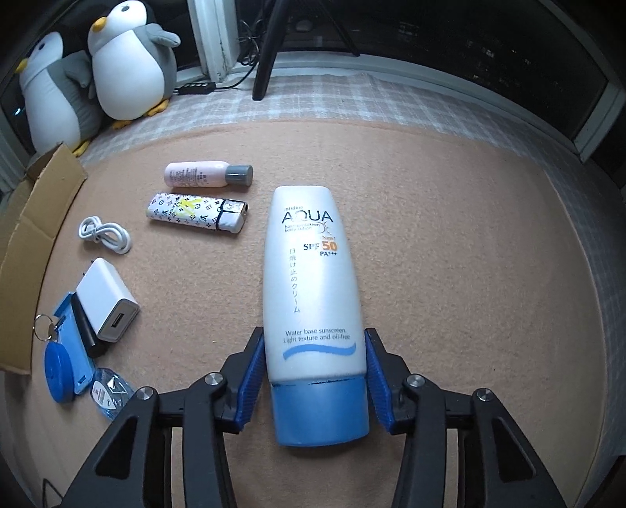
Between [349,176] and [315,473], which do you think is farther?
[349,176]

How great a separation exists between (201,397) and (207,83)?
371 millimetres

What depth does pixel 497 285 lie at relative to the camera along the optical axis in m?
0.14

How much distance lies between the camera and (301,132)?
194mm

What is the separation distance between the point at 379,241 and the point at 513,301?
0.379ft

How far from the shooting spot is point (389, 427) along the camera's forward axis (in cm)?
6.4

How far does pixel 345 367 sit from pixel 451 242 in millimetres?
119

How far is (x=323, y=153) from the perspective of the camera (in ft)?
0.60

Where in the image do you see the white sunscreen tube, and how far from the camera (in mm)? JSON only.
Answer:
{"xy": [311, 281], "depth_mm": 107}

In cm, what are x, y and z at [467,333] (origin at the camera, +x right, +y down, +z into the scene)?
(9.6, 3.9, 12.7)

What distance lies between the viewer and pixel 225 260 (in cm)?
14.3

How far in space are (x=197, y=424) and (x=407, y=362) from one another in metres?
0.11

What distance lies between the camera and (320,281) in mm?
108

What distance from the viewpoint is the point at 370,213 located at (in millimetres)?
158

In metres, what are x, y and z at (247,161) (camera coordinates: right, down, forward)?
(-0.054, -0.089, 0.177)

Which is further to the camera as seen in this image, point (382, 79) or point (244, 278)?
point (382, 79)

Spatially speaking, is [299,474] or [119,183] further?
[119,183]

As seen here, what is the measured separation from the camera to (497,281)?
0.14m
